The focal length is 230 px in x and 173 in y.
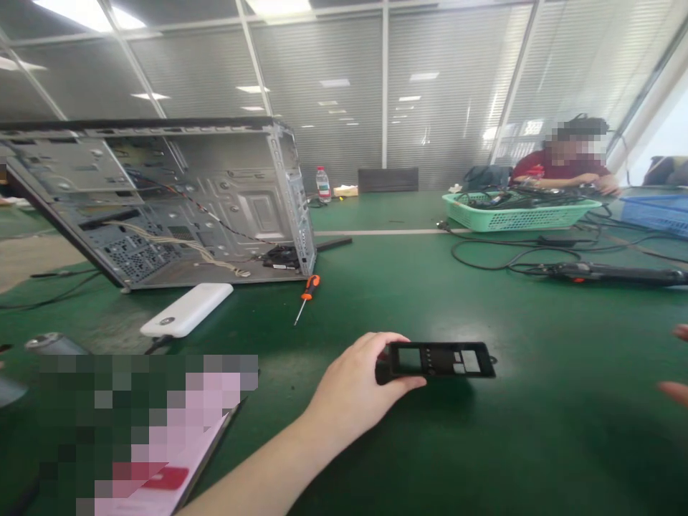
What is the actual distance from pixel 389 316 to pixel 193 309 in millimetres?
334

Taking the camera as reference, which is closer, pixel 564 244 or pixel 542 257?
pixel 542 257

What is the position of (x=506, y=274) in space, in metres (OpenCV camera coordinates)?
(0.346, 0.047, 0.458)

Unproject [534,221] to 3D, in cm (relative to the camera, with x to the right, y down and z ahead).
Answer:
(58.1, -14.8, 65.4)

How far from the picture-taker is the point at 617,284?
1.255 feet

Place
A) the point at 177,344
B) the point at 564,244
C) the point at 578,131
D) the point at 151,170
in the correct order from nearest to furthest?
the point at 177,344
the point at 151,170
the point at 564,244
the point at 578,131

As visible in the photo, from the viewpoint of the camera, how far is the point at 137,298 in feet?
1.679

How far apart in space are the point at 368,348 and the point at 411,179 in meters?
1.850

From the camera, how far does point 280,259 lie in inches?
20.56

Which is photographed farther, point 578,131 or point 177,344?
point 578,131

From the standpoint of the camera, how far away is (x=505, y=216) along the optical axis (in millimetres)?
635

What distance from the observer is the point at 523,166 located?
1.415 metres

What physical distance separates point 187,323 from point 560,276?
677mm

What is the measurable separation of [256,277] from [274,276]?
0.039 meters

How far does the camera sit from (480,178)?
1147 mm

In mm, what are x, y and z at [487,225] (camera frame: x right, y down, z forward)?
(438, -132, 665)

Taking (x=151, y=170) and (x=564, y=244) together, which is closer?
(x=151, y=170)

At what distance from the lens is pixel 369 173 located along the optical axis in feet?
5.807

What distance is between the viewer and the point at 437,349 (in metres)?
0.269

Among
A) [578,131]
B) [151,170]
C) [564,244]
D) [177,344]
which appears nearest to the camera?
[177,344]

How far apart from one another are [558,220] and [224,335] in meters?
0.950

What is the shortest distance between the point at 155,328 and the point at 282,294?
0.194 metres

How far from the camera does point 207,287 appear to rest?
0.475 metres
